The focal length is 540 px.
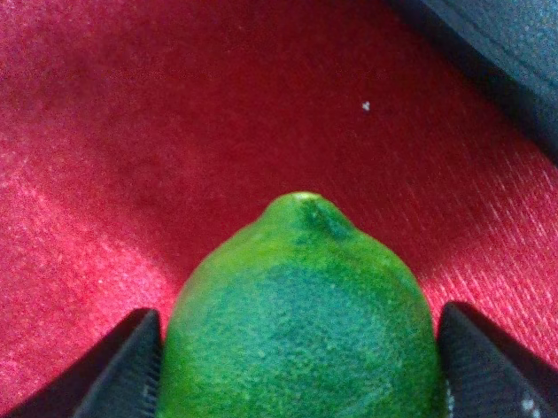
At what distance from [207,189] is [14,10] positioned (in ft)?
0.21

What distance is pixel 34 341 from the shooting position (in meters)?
0.16

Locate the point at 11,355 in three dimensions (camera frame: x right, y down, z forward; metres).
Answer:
(-0.081, 0.044, 0.164)

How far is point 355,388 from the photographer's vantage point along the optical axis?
0.301 ft

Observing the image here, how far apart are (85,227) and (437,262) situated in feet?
0.31

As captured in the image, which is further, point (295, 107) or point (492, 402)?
point (295, 107)

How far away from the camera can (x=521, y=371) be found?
0.279 feet

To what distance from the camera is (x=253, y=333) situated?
9.4cm

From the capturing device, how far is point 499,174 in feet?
0.42

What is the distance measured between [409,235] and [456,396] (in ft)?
0.14

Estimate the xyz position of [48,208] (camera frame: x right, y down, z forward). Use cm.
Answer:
(-6.3, 0.0, 14.9)

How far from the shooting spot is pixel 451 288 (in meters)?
0.14

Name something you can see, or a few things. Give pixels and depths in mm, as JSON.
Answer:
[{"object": "lime", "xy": [300, 305], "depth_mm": 95}]

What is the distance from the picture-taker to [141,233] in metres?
0.15

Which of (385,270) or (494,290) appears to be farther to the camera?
(494,290)

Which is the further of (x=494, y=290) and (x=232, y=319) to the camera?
(x=494, y=290)

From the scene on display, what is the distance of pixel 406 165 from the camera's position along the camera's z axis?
5.17 inches
